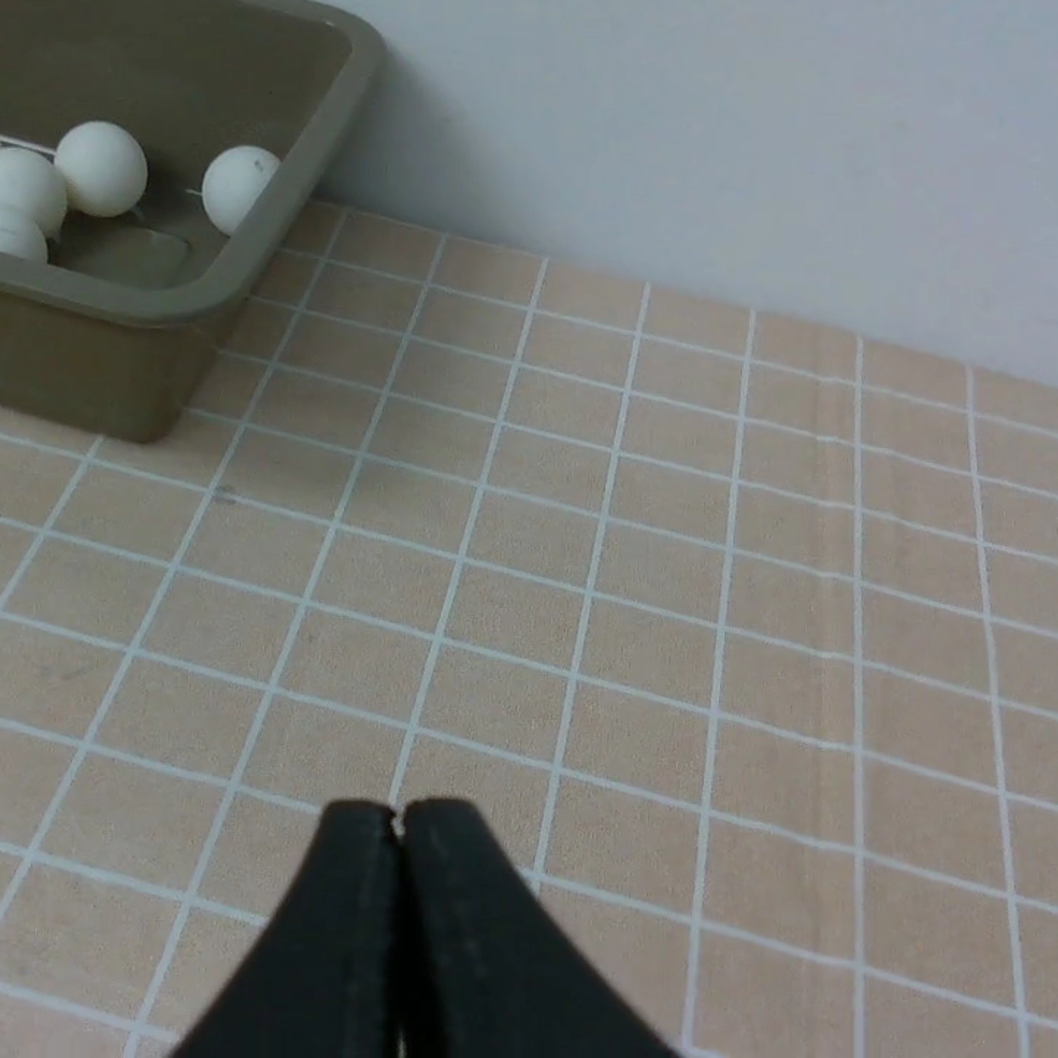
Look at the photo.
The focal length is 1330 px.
Before I do anything, I need to know how wide the ball near (x=100, y=163) is.
A: 30.8cm
B: 7.4cm
C: 15.1cm
D: 3.6cm
D
Estimate the distance from the camera to the ball near (x=100, y=163).
A: 210.3cm
B: 109.2cm
C: 405.0cm
D: 56.7cm
D
